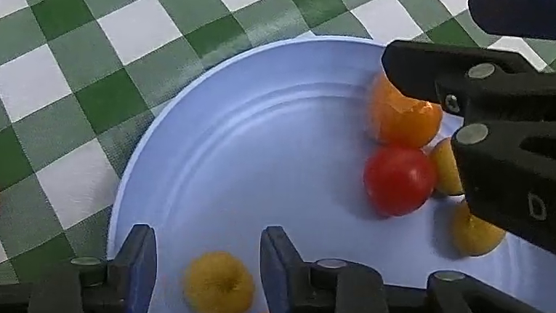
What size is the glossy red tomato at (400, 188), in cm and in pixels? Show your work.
True size ≈ 3.0 cm
Edges: (400, 146), (400, 215)
Apparent size = 215 - 146 = 69 px
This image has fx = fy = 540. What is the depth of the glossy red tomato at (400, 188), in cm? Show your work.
Depth = focal length · true size / apparent size = 540 · 3.0 / 69 = 23.5 cm
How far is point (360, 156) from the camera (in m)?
0.244
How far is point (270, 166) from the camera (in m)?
0.238
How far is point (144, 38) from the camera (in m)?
0.270
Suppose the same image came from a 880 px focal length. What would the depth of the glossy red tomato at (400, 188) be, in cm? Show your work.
Depth = focal length · true size / apparent size = 880 · 3.0 / 69 = 38.3 cm
